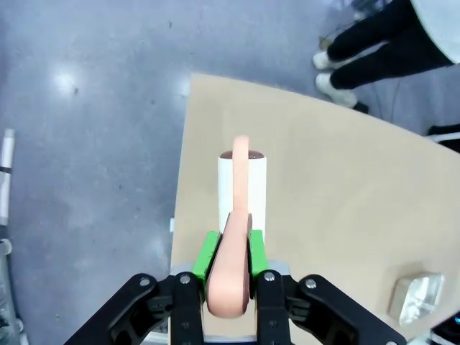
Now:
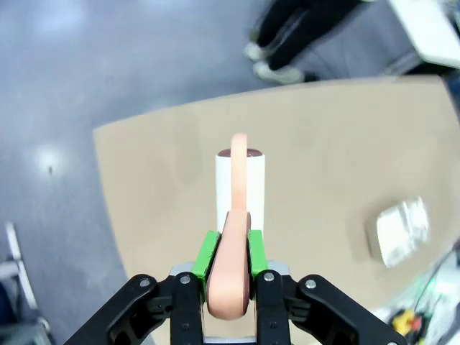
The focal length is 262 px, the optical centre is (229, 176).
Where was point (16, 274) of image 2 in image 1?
[0, 185]
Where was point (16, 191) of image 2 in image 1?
[31, 99]
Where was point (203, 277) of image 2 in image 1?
on the gripper
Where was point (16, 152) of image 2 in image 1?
[47, 59]
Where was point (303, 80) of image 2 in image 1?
[353, 107]
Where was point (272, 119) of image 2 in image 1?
[364, 147]
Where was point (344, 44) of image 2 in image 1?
[399, 90]
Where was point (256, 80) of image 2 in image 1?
[312, 87]
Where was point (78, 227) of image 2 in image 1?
[83, 161]
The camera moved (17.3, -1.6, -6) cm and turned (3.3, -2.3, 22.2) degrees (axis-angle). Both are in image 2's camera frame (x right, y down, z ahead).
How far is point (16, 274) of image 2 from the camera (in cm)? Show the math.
In image 1: (0, 185)
Lens distortion: too large to triangulate
Estimated depth ≈ 104.1 cm
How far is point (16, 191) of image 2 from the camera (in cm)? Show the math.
In image 1: (31, 99)
Lens distortion: too large to triangulate
Estimated depth ≈ 115.6 cm
